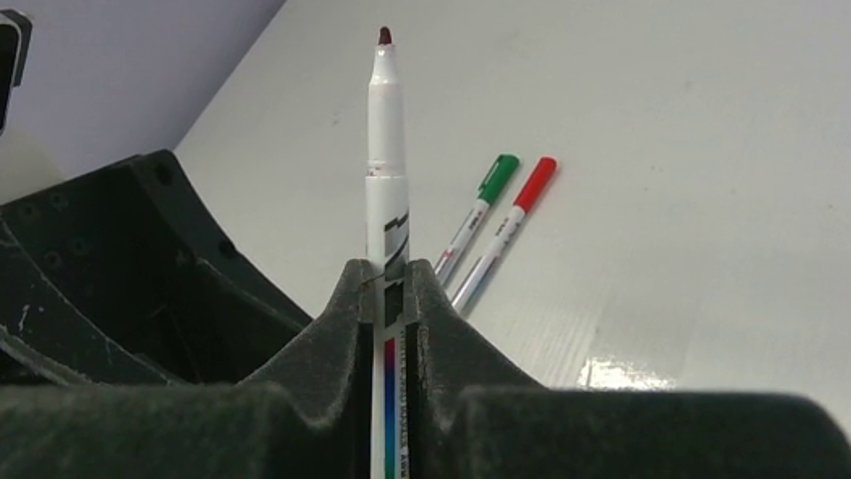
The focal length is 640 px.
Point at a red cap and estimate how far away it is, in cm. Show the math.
Pixel: (544, 170)
Opposite edges: (519, 207), (552, 159)
Size in the image = √((552 - 519)² + (207 - 159)²) = 58 px
Actual size ≈ 4.1 cm
Depth = focal length · actual size / size in the image = 640 · 4.1 / 58 = 45.2 cm
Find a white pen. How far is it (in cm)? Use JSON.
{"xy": [387, 149], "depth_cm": 13.5}
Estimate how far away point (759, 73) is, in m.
0.40
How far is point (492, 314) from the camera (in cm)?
38.7
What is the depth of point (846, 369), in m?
0.28
